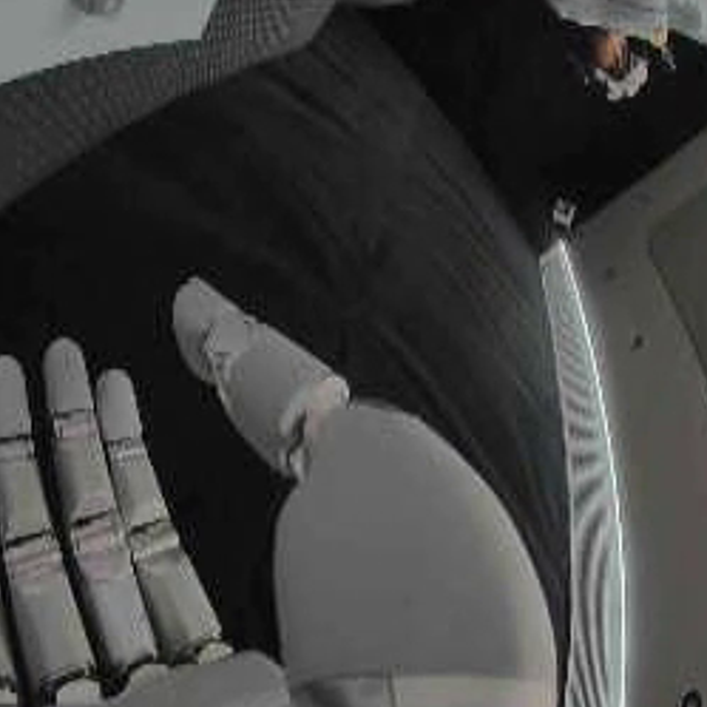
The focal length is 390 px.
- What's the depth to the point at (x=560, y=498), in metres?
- 1.760 metres
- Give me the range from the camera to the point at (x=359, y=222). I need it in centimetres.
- 125.0 centimetres
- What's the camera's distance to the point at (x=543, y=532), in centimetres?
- 148.2 centimetres
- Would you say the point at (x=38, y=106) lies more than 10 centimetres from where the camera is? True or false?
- true
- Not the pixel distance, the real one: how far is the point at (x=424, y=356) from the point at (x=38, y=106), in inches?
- 45.2 inches
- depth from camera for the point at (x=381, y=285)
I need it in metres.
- 1.202 metres
